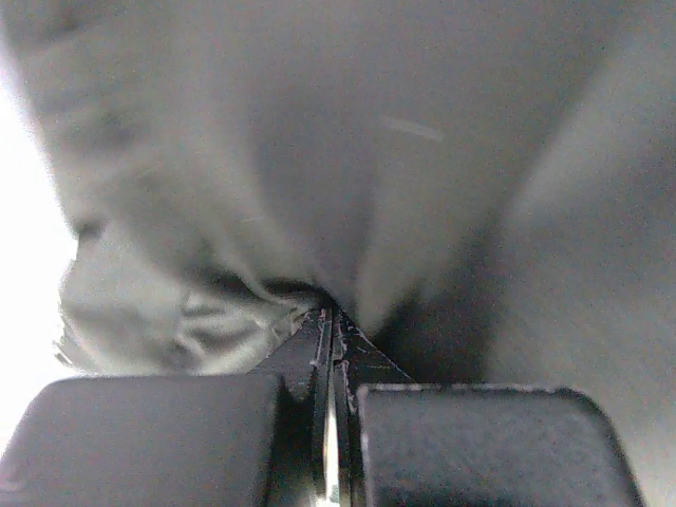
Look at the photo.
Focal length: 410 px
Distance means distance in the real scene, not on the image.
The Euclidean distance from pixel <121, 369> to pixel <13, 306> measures 5.1 centimeters.
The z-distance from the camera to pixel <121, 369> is 19.0 centimeters.
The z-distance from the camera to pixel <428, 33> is 8.9 centimeters.
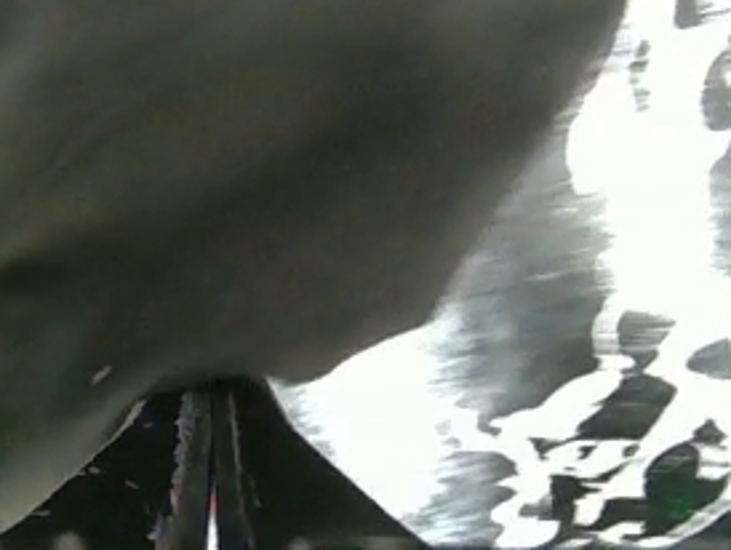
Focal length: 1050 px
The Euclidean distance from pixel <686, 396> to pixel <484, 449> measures 3.4 centimeters.
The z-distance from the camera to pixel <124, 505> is 8.7 centimeters.
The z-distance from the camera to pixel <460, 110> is 13.0 centimeters.
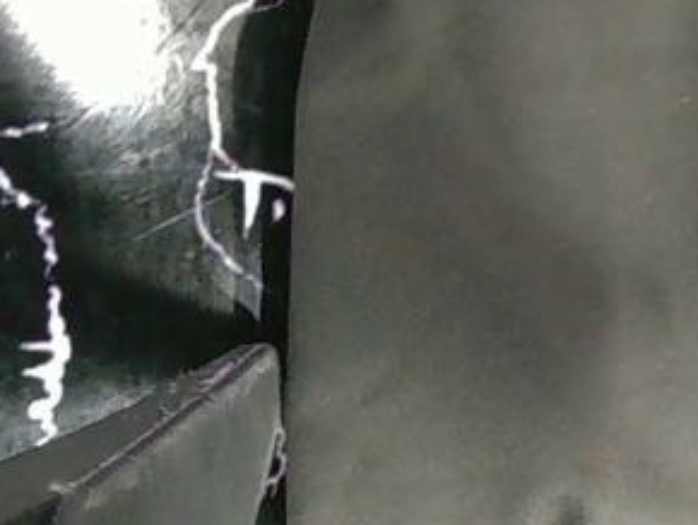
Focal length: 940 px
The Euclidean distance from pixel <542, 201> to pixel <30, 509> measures 8.9 centimeters.
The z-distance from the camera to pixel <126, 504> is 10.1 centimeters.
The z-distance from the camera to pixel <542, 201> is 14.7 centimeters.
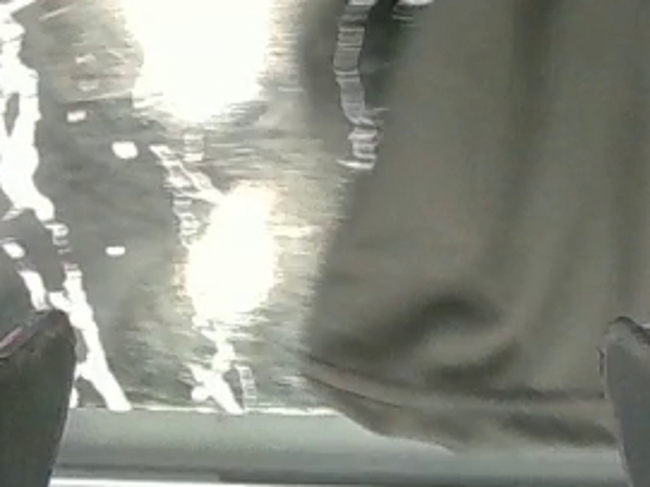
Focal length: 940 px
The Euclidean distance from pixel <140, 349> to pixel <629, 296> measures 13.8 centimeters.
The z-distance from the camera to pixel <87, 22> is 23.4 centimeters.
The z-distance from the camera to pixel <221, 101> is 23.8 centimeters.
